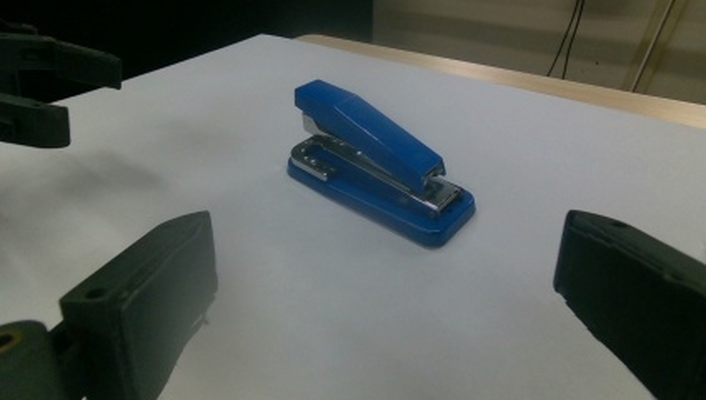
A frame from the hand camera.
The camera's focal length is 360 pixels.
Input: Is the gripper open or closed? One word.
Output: Open
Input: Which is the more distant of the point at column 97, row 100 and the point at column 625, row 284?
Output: The point at column 97, row 100.
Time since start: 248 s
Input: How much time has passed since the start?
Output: 248 seconds
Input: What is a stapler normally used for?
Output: It is used to fasten sheets of paper together with staples.
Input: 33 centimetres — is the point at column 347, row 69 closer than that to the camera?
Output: No.
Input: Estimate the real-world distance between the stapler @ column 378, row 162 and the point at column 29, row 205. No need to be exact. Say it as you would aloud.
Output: Twenty-six centimetres.
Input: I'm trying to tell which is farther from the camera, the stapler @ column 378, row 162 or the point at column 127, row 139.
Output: The point at column 127, row 139.
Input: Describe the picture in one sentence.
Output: A blue stapler sits on a white surface between the dark fingers of a gripper, with another dark gripper partly visible at the upper left.
